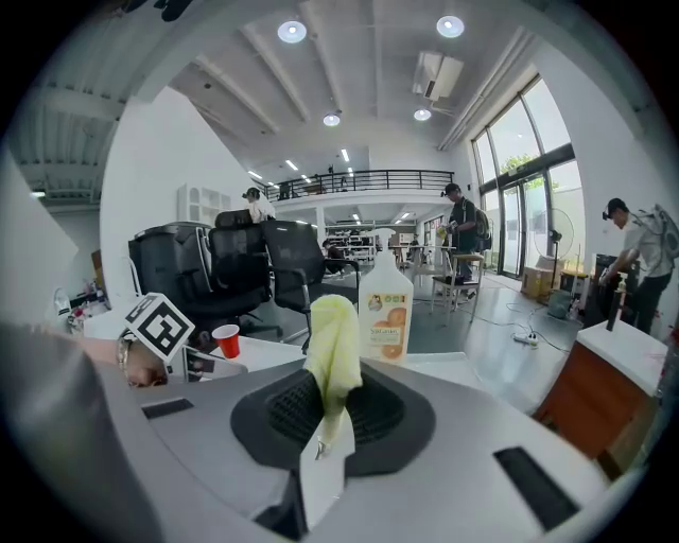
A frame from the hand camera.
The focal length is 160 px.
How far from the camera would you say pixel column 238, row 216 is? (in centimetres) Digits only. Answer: 123
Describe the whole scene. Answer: A gripper holds up a yellow-green cloth in front of a white pump bottle with an orange label, with a red cup and a black-and-white marker to the left. Behind them are black office chairs and several people, some wearing headgear and backpacks. The room is white with a high ceiling, a railed upper level and tall windows on the right.
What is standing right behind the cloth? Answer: A white pump bottle
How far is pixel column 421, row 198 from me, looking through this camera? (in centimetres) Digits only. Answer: 495
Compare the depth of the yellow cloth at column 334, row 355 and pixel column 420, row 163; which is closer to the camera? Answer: yellow cloth at column 334, row 355
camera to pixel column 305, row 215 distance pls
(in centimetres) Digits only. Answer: 614
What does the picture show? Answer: A fisheye view from a gripper holding a yellow-green cloth in a bright, open indoor workspace with people and office chairs.
